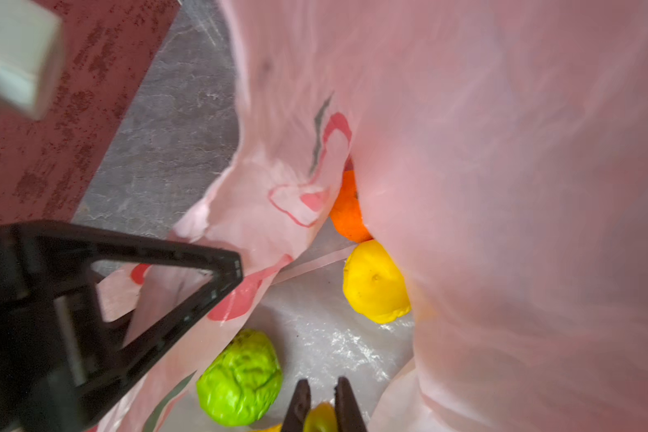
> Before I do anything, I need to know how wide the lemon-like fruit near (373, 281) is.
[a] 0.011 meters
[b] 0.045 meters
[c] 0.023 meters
[b]
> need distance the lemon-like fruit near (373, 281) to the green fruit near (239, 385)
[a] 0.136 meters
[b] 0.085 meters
[a]
